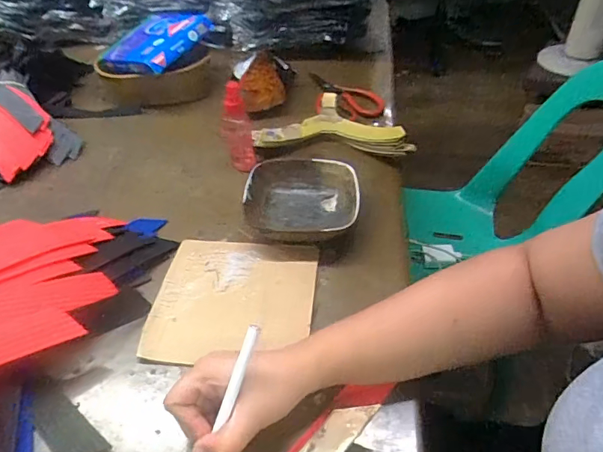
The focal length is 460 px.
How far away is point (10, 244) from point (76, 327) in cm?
11.4

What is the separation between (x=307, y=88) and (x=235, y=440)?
25.75 inches

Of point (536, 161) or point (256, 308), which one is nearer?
point (256, 308)

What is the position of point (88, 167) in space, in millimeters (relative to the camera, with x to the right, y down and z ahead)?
(-306, -84, 652)

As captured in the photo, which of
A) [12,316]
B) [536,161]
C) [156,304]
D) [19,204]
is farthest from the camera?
[536,161]

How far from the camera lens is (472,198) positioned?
1.00 m

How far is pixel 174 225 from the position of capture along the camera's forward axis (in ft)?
1.86

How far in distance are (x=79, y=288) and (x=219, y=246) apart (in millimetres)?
152

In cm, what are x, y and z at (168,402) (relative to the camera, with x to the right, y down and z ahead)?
(-9.8, 13.0, 33.1)

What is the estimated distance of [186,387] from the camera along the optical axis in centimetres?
33.0

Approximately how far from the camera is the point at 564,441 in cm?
23.7

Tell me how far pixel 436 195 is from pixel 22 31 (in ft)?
3.21

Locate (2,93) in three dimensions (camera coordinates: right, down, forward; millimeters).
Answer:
(-438, -194, 663)

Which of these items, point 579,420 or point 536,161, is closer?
point 579,420

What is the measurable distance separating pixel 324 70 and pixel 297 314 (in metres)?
0.63

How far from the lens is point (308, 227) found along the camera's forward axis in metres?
0.54

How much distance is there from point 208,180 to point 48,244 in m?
0.23

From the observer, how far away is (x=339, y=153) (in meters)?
0.66

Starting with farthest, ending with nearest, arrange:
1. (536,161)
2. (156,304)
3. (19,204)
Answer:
(536,161), (19,204), (156,304)

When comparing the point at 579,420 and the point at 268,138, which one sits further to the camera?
the point at 268,138

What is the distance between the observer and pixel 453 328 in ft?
1.22

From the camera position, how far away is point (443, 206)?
1.04 metres

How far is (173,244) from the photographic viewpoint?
525 millimetres
